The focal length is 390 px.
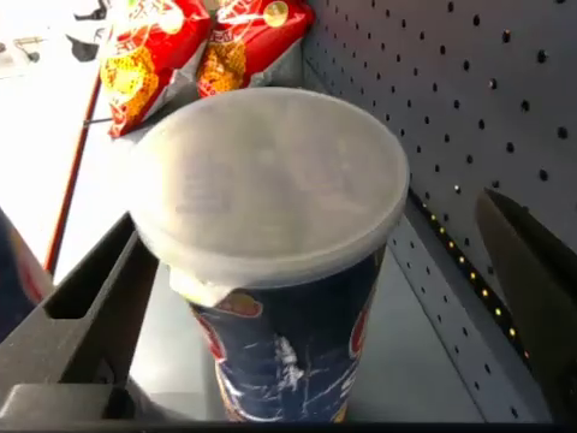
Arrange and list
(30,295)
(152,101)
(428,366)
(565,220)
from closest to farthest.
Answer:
(30,295), (565,220), (428,366), (152,101)

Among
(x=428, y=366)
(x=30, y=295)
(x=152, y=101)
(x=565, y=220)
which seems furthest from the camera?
(x=152, y=101)

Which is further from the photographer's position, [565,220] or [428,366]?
[428,366]

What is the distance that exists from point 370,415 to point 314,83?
0.38m

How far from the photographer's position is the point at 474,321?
0.827 feet

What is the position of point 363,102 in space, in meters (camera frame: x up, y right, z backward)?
(0.109, 0.072, -0.378)

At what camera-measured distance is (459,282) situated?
0.27m

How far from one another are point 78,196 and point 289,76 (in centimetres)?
30.4

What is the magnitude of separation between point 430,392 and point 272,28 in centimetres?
41.4

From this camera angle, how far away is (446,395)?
258 millimetres

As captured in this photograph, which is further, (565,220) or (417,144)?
(417,144)

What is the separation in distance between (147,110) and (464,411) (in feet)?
1.50

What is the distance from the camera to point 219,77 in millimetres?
498

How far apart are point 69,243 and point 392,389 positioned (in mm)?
279

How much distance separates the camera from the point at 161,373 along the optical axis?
254 millimetres

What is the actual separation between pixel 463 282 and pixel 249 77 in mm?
369

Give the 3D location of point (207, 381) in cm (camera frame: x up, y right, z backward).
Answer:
(-10.4, -5.1, -25.0)

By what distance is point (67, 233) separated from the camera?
34.1cm

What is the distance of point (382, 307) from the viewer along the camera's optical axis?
30.7 centimetres

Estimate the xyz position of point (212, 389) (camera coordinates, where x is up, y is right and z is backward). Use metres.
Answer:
(-0.107, -0.048, -0.246)

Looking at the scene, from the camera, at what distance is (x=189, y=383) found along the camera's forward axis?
0.818 feet

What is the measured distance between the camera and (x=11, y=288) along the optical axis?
124 mm
